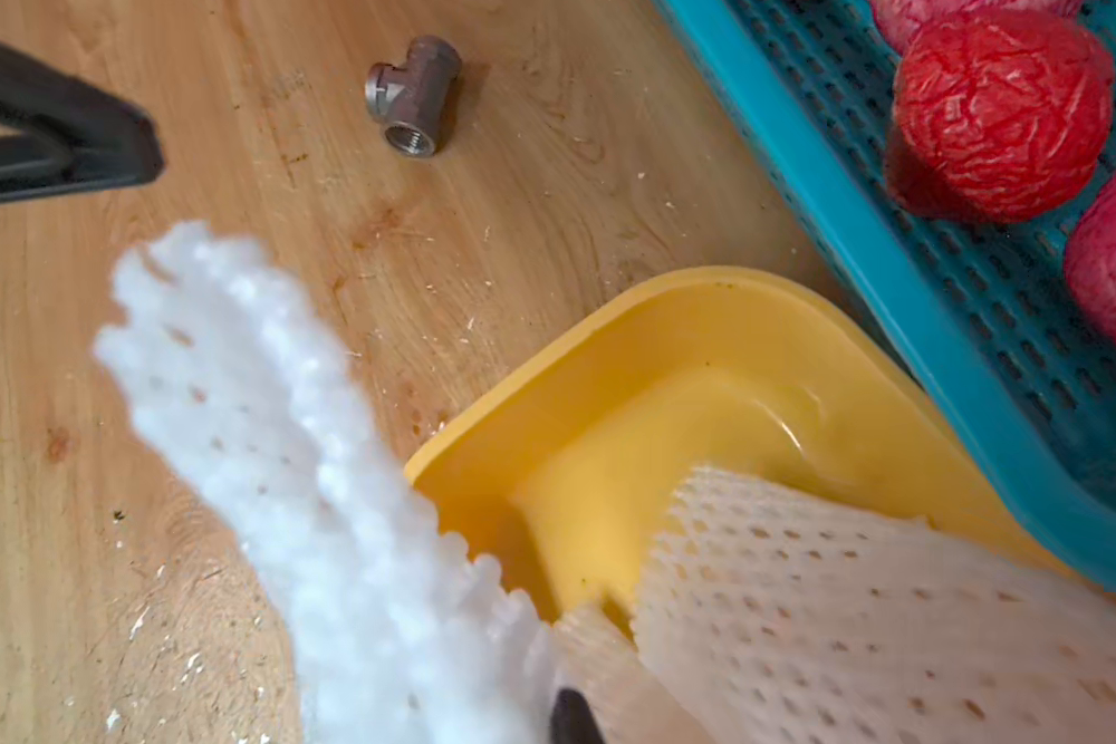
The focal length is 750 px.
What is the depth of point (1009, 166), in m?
0.237
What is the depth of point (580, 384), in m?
0.254
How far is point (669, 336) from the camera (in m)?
0.256
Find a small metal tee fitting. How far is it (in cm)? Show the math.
Position in the image: (416, 94)
Edge pixels: (366, 81), (446, 104)
Span in pixels = sqrt((446 - 366)^2 + (104 - 81)^2) = 83 px
Actual span ≈ 3.9 cm
Depth = focal length * actual span / span in pixels = 750 * 3.9 / 83 = 35.2 cm
